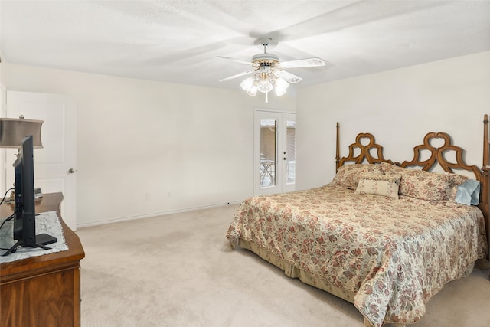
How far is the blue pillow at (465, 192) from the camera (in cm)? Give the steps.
Edges: (467, 178), (467, 205)
Physical size ≈ 28.8 cm
Apparent size = 205 - 178 = 27 px
Focal length ≈ 280 px
Depth = focal length × physical size / apparent size = 280 × 28.8 / 27 = 298.7 cm
